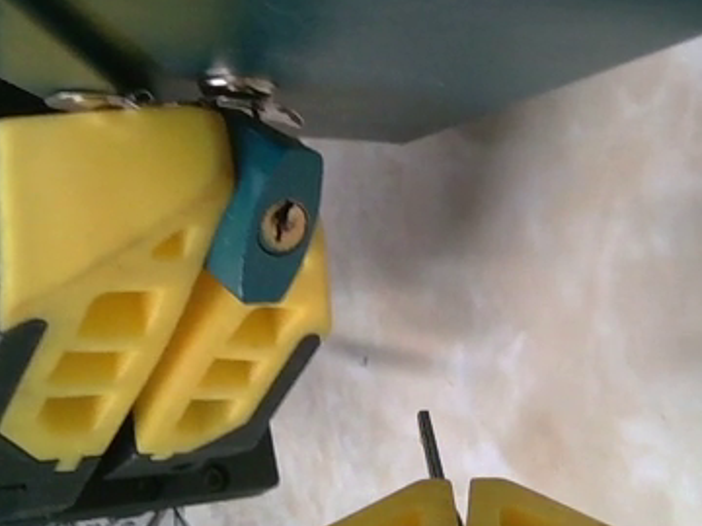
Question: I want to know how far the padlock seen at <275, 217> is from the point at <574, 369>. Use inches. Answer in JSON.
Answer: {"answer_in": 3.1}

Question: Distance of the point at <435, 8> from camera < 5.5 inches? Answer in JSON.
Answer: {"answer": true}

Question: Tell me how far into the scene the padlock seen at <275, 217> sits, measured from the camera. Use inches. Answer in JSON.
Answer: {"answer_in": 4.6}

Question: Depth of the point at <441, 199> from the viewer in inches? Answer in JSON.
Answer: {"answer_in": 8.4}

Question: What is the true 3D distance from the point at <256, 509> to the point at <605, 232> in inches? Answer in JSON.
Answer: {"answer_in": 13.7}

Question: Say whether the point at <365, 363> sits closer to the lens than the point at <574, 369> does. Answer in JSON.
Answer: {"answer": false}

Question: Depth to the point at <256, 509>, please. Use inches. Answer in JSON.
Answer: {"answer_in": 17.6}

